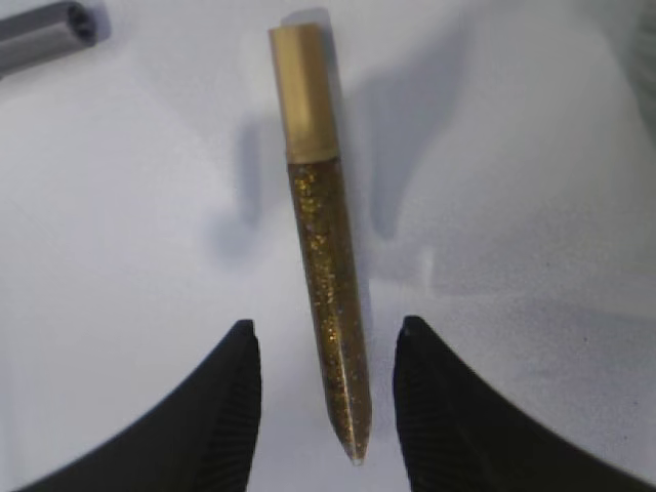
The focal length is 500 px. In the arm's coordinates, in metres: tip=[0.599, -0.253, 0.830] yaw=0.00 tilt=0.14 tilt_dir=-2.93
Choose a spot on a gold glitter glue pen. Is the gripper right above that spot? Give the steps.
Gold glitter glue pen: pixel (319, 256)
Where the gripper would land: (334, 284)
Offset right in the image: about -0.005 m
Offset up in the image: about 0.008 m
Image right, in the arm's axes = (cos(yaw), sin(yaw)) = (cos(0.00), sin(0.00)) = (1.000, 0.000)
Image up, in the arm's axes = (-sin(yaw), cos(yaw)) = (0.000, 1.000)
Move = offset right * image right + offset up * image up = -0.005 * (1.000, 0.000) + 0.008 * (0.000, 1.000) = (-0.005, 0.008) m
New position = tip + move = (0.599, -0.253) + (-0.005, 0.008) = (0.594, -0.245) m
Distance to move = sqrt((-0.005)^2 + 0.008^2) = 0.009 m
Lined up (within 0.02 m)? 0.009 < 0.02, so yes
